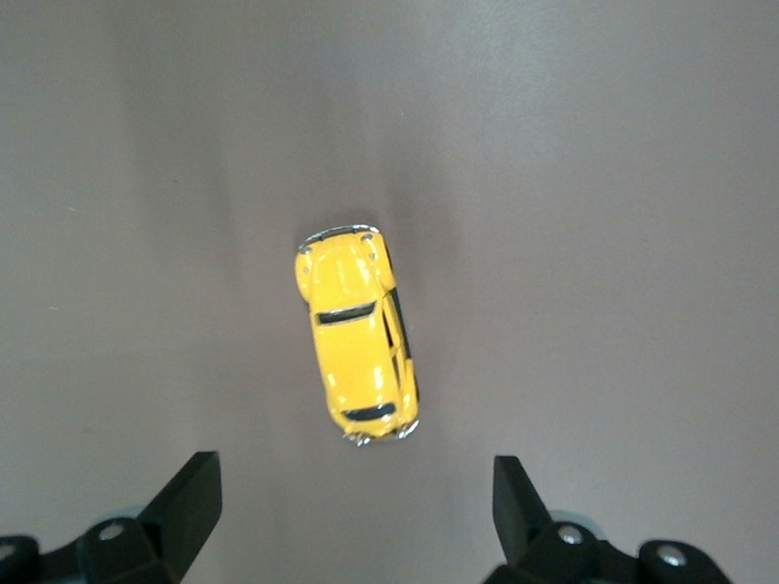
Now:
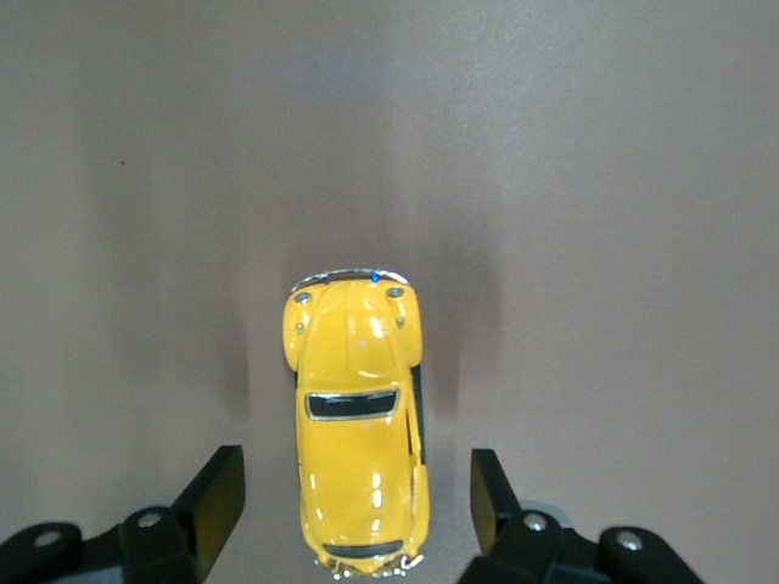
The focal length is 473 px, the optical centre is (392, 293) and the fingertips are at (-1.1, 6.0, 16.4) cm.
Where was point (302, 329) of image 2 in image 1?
[308, 271]
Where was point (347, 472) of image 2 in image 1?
[349, 359]
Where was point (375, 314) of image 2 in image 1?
[356, 255]
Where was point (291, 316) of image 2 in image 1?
[300, 264]
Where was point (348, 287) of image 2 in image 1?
[336, 240]
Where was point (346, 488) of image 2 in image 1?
[350, 370]
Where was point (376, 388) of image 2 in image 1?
[361, 302]
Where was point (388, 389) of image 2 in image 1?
[369, 302]
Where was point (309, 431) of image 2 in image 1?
[320, 334]
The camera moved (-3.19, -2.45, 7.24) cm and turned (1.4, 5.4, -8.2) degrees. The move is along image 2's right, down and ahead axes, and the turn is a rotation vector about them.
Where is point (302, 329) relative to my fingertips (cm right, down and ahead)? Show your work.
In image 1: (308, 271)
Lens distortion: small
Corrected for the turn = (308, 271) rotated by (-1.4, -5.4, 8.2) degrees = (265, 267)
Shift in y = 267 - 329 = -62 px
Pixels from centre = 267 - 293 = -26 px
Depth = (focal length * move down - pixels from centre * move ahead) / shift = (473 * (-2.45) - (-26) * 7.24) / (-62) = (-1158.85 - (-188.24)) / (-62) = -970.61 / (-62) = 15.7 cm
Right of the camera = (x - centre x) * depth / focal length = (302 - 392) * 15.7 / 473 = -3.0 cm
Down from the camera = (y - centre y) * depth / focal length = (329 - 293) * 15.7 / 473 = 1.2 cm
Offset = (right, down, depth) - fingertips = (-3.0, 1.2, 15.7) - (-1.1, 6.0, 16.4) = (-1.9, -4.8, -0.7) cm
Between the fingers? no
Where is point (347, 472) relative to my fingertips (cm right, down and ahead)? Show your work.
In image 1: (349, 359)
Lens distortion: small
Corrected for the turn = (349, 359) rotated by (-1.4, -5.4, 8.2) degrees = (293, 362)
Shift in y = 362 - 472 = -110 px
Pixels from centre = 362 - 293 = 69 px
Depth = (focal length * move down - pixels from centre * move ahead) / shift = (473 * (-2.45) - 69 * 7.24) / (-110) = (-1158.85 - 499.56) / (-110) = -1658.41 / (-110) = 15.1 cm
Right of the camera = (x - centre x) * depth / focal length = (347 - 392) * 15.1 / 473 = -1.4 cm
Down from the camera = (y - centre y) * depth / focal length = (472 - 293) * 15.1 / 473 = 5.7 cm
Offset = (right, down, depth) - fingertips = (-1.4, 5.7, 15.1) - (-1.1, 6.0, 16.4) = (-0.3, -0.3, -1.3) cm
Between the fingers? yes
